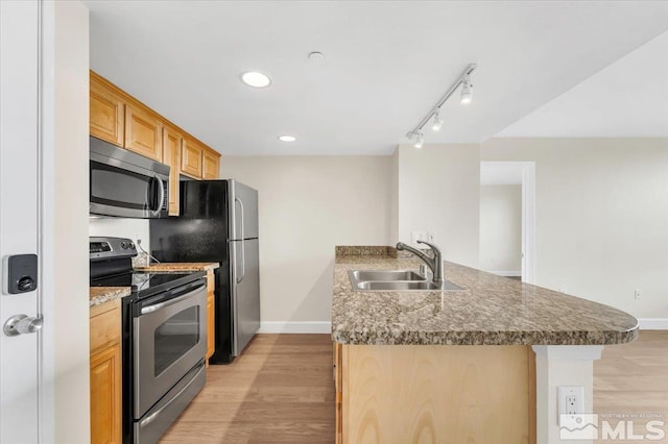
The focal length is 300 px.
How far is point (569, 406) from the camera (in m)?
0.826
